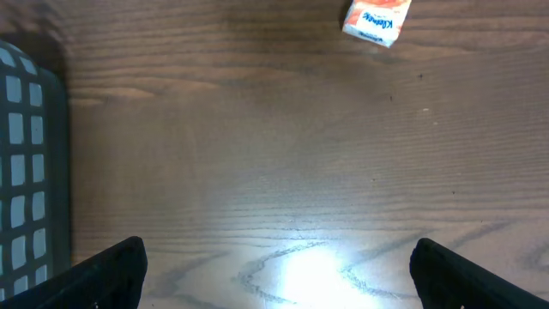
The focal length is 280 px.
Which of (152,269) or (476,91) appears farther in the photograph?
(152,269)

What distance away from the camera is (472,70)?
0.29 metres

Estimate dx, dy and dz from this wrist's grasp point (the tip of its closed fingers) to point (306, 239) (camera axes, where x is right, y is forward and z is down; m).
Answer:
(0.034, 0.214, 0.060)

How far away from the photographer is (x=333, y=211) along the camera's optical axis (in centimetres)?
30.6

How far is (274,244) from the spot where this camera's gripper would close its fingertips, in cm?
22.6

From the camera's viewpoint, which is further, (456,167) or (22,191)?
(456,167)

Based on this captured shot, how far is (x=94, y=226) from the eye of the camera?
1.063ft

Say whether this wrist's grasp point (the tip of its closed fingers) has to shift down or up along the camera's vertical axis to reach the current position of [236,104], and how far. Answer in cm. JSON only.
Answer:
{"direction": "up", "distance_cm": 9.0}

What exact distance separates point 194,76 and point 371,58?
19.4 cm

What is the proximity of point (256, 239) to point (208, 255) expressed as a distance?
0.06 m

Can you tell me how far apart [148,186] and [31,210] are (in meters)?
0.10

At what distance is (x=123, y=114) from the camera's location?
31.7 cm

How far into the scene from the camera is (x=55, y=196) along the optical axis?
0.30 metres

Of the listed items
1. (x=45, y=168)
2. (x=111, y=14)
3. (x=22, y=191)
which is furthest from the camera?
(x=111, y=14)

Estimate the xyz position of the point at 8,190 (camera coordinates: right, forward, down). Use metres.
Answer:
(-0.226, 0.232, 0.030)

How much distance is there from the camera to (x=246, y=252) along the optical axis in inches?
12.35

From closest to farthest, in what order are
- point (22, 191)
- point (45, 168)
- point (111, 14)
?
point (22, 191) → point (45, 168) → point (111, 14)

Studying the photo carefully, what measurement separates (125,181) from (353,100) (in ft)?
0.90

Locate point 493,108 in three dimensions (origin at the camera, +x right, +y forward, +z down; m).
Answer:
(0.229, 0.291, -0.050)

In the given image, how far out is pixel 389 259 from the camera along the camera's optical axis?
0.30 m

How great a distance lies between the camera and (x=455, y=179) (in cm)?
29.6

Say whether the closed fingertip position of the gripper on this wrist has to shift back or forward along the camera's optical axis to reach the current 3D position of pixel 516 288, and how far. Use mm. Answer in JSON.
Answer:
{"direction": "back", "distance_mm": 34}

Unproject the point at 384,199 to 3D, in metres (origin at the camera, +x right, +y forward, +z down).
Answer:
(0.117, 0.302, 0.048)

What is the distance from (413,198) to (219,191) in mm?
213

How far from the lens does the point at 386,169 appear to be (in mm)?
301

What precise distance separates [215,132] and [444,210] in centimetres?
26.4
